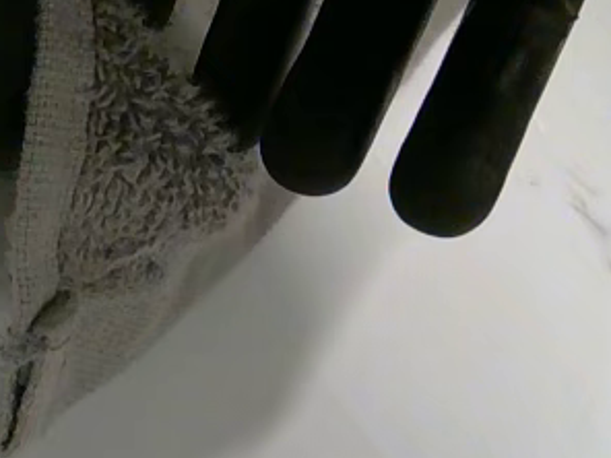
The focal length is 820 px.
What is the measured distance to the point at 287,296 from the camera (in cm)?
19.4

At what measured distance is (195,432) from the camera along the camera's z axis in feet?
0.522

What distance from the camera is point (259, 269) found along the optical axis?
0.630ft

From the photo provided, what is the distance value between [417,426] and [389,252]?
0.161 ft

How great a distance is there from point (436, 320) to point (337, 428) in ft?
0.170

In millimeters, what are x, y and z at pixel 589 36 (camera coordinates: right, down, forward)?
(137, -95, 416)

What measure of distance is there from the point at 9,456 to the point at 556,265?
19.3 cm

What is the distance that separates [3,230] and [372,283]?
0.319ft

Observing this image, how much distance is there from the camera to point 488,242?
0.257m

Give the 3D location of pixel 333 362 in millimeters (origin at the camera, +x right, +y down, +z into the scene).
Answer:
(6, 31, 192)

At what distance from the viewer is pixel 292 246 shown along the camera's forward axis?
0.203m

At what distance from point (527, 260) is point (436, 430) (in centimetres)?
8.4

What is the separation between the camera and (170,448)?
0.503 feet

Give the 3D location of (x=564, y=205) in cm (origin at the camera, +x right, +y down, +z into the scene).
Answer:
(9.0, -0.9, 30.0)

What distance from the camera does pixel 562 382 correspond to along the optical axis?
0.241 m

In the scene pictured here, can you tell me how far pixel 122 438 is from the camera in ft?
0.488

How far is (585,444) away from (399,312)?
65 millimetres

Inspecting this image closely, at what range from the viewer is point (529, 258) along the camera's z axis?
10.49 inches
